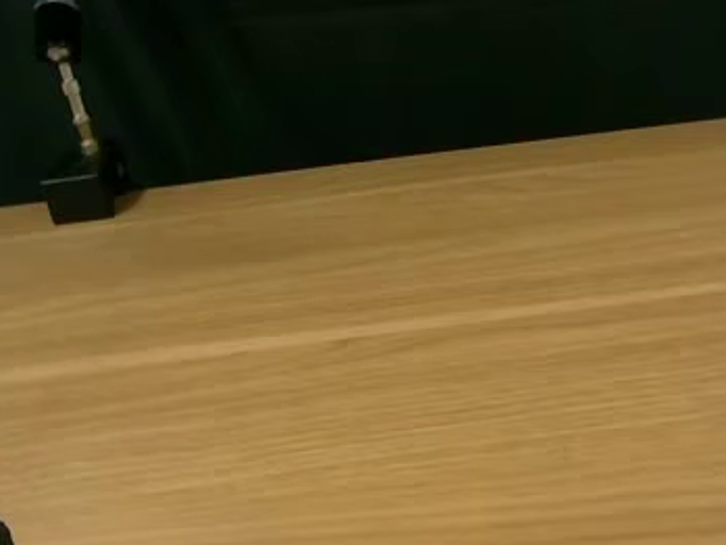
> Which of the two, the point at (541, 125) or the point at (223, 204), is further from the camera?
point at (541, 125)
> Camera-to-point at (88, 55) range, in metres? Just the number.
0.698
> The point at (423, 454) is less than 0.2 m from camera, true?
No.
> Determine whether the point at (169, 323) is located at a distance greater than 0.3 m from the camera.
Yes.
